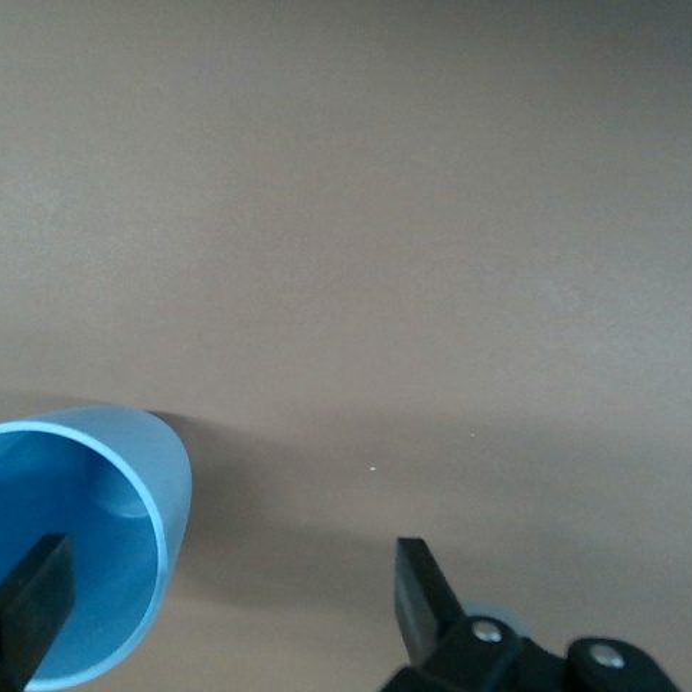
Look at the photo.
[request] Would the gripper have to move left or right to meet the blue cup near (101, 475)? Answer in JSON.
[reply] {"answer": "left"}
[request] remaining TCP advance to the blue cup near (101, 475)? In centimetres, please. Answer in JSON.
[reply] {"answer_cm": 9.8}
